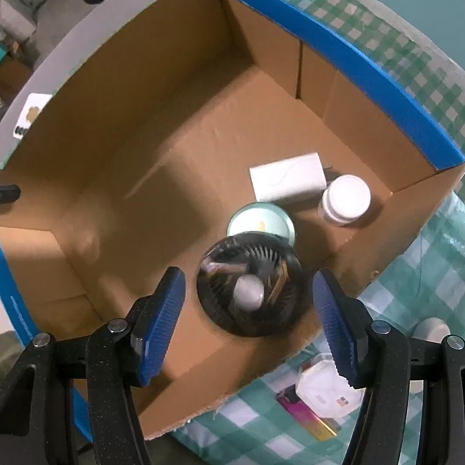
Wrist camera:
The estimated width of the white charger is 2.8 centimetres.
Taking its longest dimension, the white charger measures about 5.0 centimetres.
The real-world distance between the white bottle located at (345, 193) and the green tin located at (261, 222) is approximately 5.8 centimetres.
